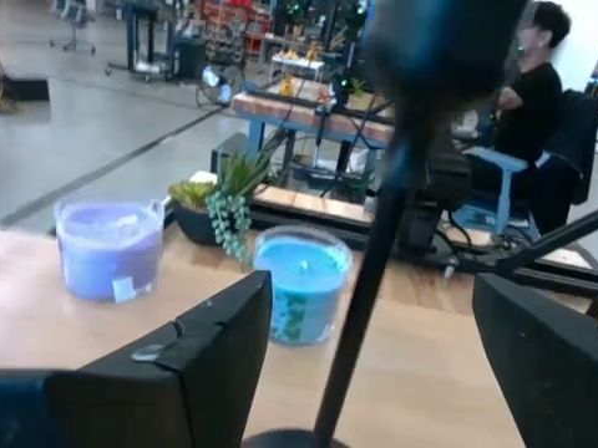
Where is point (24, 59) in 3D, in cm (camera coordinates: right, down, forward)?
(-286.2, -173.1, 450.3)

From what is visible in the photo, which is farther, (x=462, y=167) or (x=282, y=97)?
(x=282, y=97)

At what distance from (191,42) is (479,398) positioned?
568.1 centimetres

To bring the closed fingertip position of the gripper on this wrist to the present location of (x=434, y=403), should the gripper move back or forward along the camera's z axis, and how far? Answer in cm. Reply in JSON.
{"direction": "forward", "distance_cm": 7.7}

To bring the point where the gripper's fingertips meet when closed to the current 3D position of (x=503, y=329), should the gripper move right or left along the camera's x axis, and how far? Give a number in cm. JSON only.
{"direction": "right", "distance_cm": 2.5}

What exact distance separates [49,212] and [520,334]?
259.0 centimetres

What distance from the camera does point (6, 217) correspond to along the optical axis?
7.158 feet

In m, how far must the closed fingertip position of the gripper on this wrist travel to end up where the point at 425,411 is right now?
0.106

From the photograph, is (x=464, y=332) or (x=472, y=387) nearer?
(x=472, y=387)

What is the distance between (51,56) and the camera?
16.415ft

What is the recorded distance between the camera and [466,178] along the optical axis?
56.3 cm

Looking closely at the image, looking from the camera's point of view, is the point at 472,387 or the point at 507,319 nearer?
the point at 507,319

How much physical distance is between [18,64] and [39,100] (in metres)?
0.629

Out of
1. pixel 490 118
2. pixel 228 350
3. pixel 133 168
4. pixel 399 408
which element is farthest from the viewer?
pixel 133 168

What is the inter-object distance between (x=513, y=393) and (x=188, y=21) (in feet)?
18.867

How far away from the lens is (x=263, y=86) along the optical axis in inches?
71.60

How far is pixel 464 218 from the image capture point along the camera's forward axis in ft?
6.736

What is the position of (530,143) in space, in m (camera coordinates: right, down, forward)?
(1.087, -0.379, 1.799)

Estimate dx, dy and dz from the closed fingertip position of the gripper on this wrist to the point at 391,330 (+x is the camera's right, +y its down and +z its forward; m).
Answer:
(0.033, 0.042, 0.122)

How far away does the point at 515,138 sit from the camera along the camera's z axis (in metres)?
1.812

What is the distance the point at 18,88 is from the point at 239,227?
4.350 m

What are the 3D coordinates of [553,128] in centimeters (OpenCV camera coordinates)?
(117.6, -44.1, 175.2)

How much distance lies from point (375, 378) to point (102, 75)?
5.898 m

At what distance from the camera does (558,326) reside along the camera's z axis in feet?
0.226

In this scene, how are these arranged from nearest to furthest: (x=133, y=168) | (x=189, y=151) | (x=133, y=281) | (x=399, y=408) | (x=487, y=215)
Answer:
(x=399, y=408) → (x=133, y=281) → (x=487, y=215) → (x=133, y=168) → (x=189, y=151)

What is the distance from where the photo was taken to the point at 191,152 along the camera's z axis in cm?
348.0

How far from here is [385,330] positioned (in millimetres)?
229
